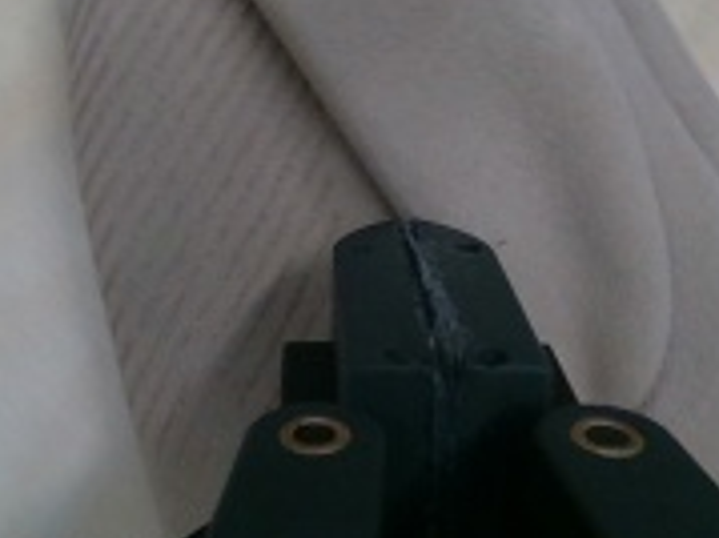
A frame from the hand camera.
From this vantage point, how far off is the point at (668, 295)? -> roughly 104 millimeters
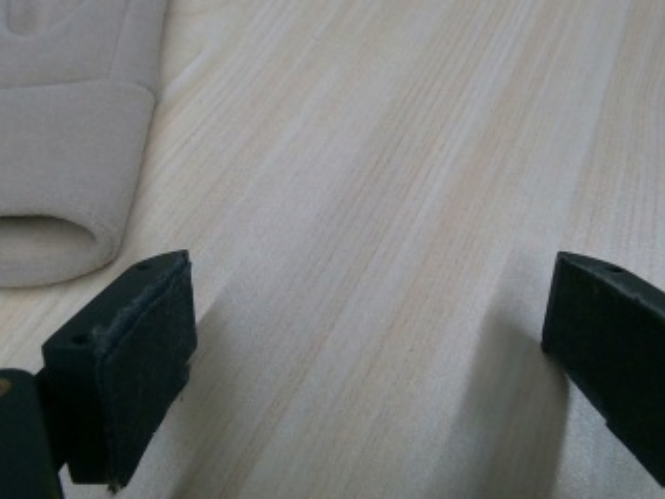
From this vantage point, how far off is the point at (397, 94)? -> roughly 142 millimeters
